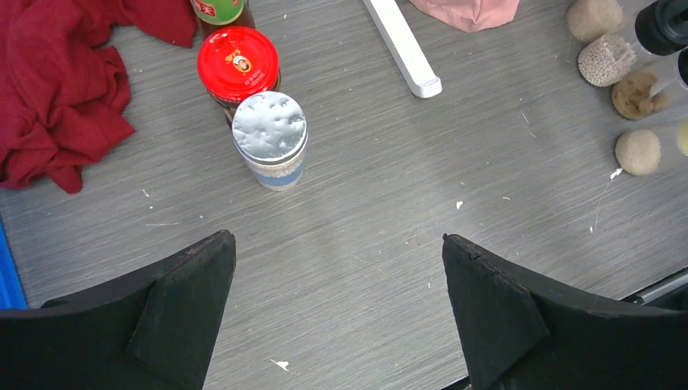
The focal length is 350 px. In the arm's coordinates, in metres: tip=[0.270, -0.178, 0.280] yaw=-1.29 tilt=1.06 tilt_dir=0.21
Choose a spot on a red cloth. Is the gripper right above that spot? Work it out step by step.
Red cloth: at (57, 90)
Spot straight below the gripper: (311, 252)
Error right in the picture ≈ -0.257 m
Error up in the picture ≈ 0.156 m
Picture right, in the arm's axes = (cos(yaw), sin(yaw)) = (cos(-1.29), sin(-1.29)) = (0.277, -0.961)
Picture up, in the arm's axes = (-sin(yaw), cos(yaw)) = (0.961, 0.277)
Move = error right * picture right + error up * picture up = -0.257 * (0.277, -0.961) + 0.156 * (0.961, 0.277) = (0.079, 0.290) m
Target = tip + move = (0.270, -0.178) + (0.079, 0.290) = (0.349, 0.112) m
Distance to move = sqrt(0.079^2 + 0.290^2) = 0.301 m
Lined up (within 0.02 m)? 0.301 >= 0.02, so no
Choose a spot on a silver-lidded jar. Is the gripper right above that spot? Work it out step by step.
Silver-lidded jar: at (270, 131)
Spot straight below the gripper: (311, 252)
Error right in the picture ≈ -0.039 m
Error up in the picture ≈ 0.088 m
Picture right, in the arm's axes = (cos(yaw), sin(yaw)) = (cos(-1.29), sin(-1.29)) = (0.277, -0.961)
Picture up, in the arm's axes = (-sin(yaw), cos(yaw)) = (0.961, 0.277)
Move = error right * picture right + error up * picture up = -0.039 * (0.277, -0.961) + 0.088 * (0.961, 0.277) = (0.074, 0.062) m
Target = tip + move = (0.270, -0.178) + (0.074, 0.062) = (0.344, -0.116) m
Distance to move = sqrt(0.074^2 + 0.062^2) = 0.097 m
Lined up (within 0.02 m)? 0.097 >= 0.02, so no
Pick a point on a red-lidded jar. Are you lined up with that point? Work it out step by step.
Red-lidded jar: at (237, 64)
Spot straight below the gripper: (311, 252)
Error right in the picture ≈ -0.069 m
Error up in the picture ≈ 0.148 m
Picture right, in the arm's axes = (cos(yaw), sin(yaw)) = (cos(-1.29), sin(-1.29)) = (0.277, -0.961)
Picture up, in the arm's axes = (-sin(yaw), cos(yaw)) = (0.961, 0.277)
Move = error right * picture right + error up * picture up = -0.069 * (0.277, -0.961) + 0.148 * (0.961, 0.277) = (0.123, 0.107) m
Target = tip + move = (0.270, -0.178) + (0.123, 0.107) = (0.393, -0.071) m
Distance to move = sqrt(0.123^2 + 0.107^2) = 0.163 m
Lined up (within 0.02 m)? 0.163 >= 0.02, so no
